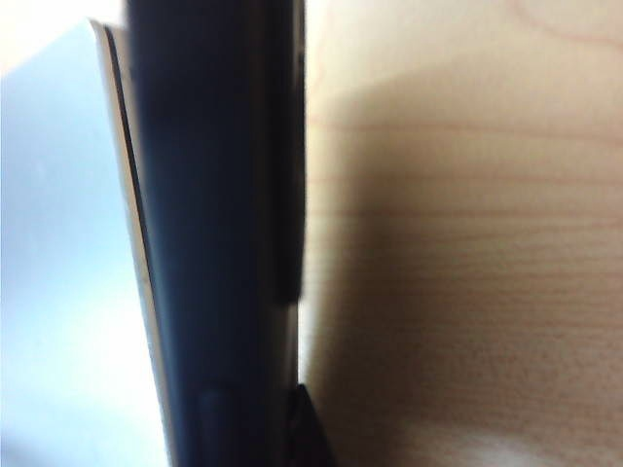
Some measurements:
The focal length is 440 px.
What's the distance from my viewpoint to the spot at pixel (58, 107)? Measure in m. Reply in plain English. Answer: About 0.163 m from the camera.
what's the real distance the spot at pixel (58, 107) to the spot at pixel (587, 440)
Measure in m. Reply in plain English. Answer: approx 0.190 m
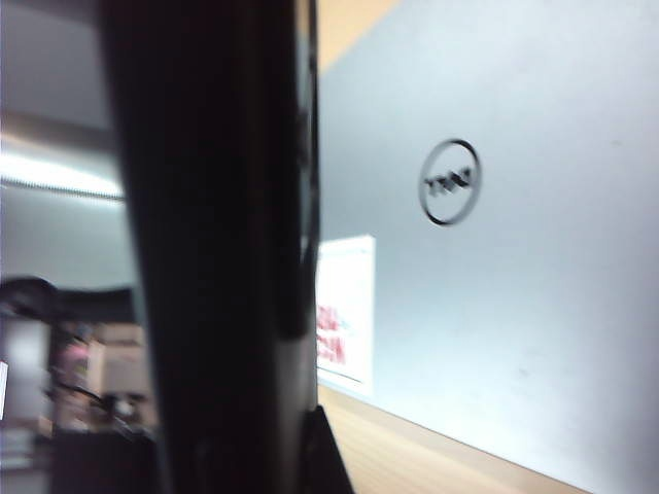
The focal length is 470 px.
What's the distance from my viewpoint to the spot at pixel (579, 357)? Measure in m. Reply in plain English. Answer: About 0.156 m from the camera.
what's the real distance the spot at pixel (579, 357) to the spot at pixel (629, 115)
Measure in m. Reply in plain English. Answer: approx 0.079 m
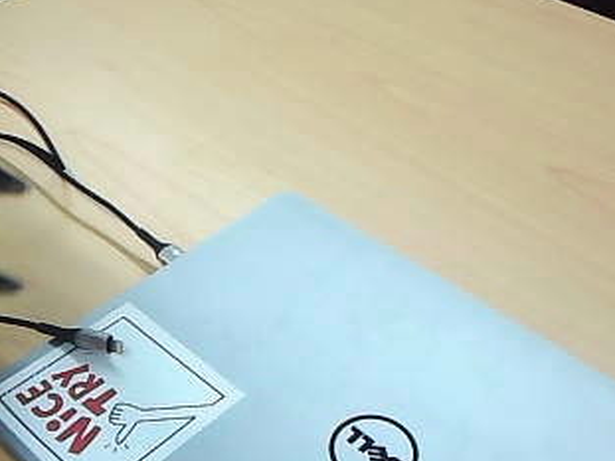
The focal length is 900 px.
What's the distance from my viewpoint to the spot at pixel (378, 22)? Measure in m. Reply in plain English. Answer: About 0.764 m from the camera.
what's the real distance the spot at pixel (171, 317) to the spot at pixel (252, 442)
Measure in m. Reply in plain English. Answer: approx 0.090 m
